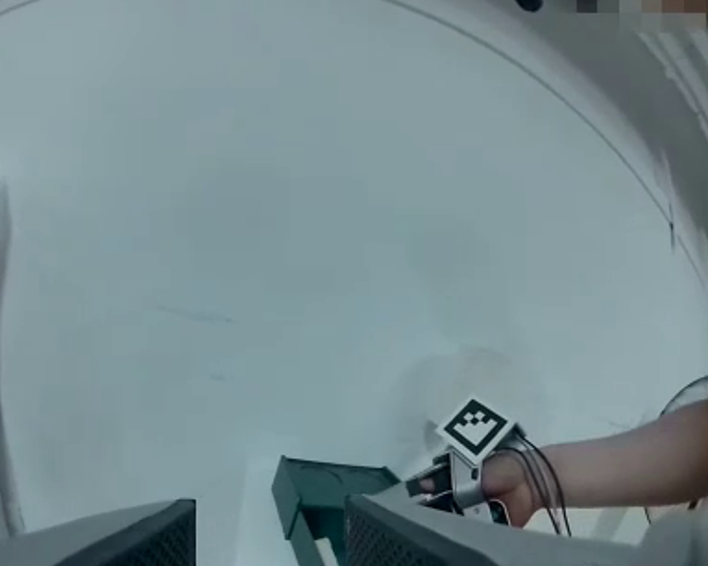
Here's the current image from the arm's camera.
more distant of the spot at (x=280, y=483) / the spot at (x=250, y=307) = spot at (x=250, y=307)
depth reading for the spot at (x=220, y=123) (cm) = 58.2
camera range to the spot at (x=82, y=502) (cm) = 32.4
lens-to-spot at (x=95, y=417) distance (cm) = 38.9
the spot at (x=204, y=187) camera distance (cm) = 54.7
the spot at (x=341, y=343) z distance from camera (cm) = 58.1
